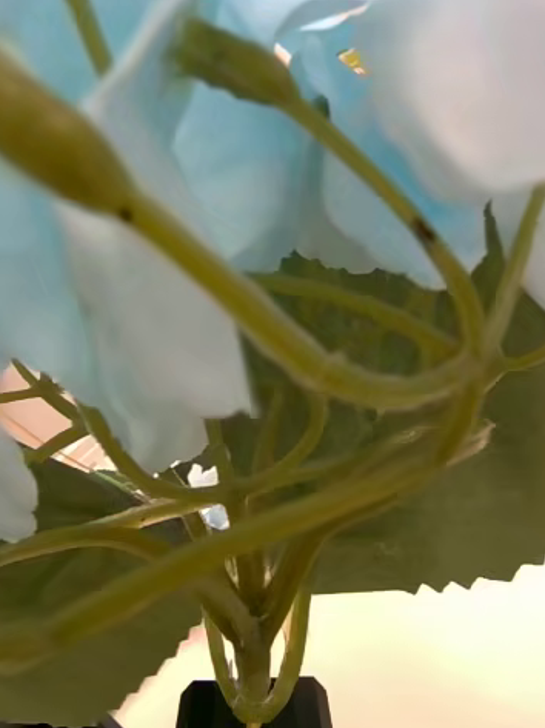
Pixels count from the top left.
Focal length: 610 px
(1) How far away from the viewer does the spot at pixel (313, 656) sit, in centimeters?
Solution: around 46.1 cm
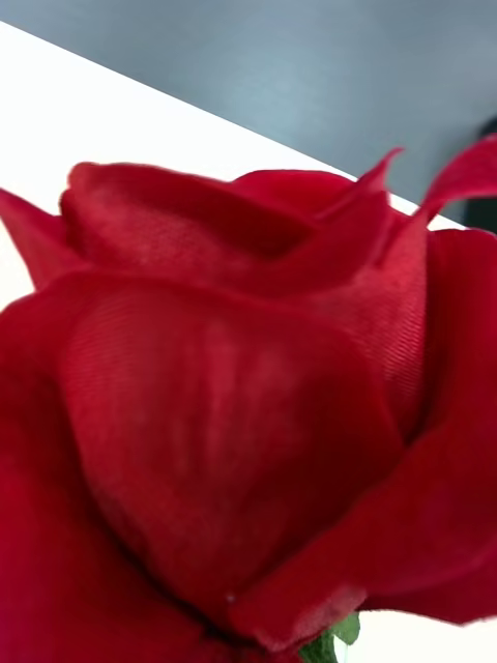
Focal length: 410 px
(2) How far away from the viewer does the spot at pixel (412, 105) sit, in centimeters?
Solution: around 151.4 cm
